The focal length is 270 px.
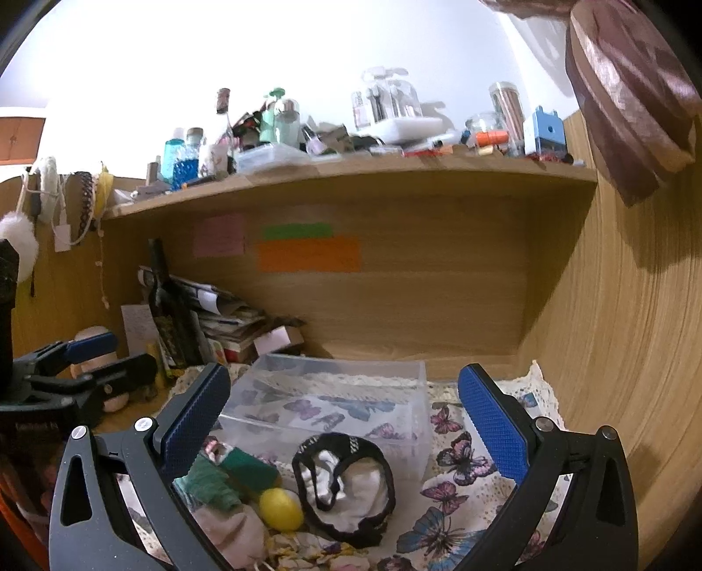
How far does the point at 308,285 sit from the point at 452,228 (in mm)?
285

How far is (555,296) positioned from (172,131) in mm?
722

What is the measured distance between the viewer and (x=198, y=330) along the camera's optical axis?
0.434 metres

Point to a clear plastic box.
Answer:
[333, 395]

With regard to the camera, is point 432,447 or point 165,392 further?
point 165,392

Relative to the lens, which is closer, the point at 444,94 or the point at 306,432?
the point at 306,432

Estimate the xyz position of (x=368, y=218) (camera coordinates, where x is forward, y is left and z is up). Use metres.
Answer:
(0.461, -0.042, 0.127)

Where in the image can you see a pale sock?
(237, 532)

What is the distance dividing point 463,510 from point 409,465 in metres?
0.084

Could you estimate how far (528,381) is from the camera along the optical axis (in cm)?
34.6

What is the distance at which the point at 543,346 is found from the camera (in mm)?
333

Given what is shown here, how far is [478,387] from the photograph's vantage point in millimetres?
89

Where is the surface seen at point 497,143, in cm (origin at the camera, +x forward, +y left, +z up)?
(23.4, -17.2, 16.5)

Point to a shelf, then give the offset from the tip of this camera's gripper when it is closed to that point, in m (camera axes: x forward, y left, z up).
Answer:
(351, 176), offset (0.131, -0.006, 0.154)

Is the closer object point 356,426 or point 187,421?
point 187,421

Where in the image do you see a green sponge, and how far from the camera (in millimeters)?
[250, 470], 231 millimeters

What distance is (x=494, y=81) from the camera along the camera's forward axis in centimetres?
35.4

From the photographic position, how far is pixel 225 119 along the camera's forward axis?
31.6 centimetres

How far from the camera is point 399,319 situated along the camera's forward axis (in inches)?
19.28

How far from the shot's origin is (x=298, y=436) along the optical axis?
0.258 meters

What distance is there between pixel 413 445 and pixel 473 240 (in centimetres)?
34.8

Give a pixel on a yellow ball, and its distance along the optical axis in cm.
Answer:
(281, 510), 17.8 cm

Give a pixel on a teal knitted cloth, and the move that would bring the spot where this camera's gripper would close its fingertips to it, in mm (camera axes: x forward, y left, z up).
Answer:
[210, 483], offset (52, 125, -142)
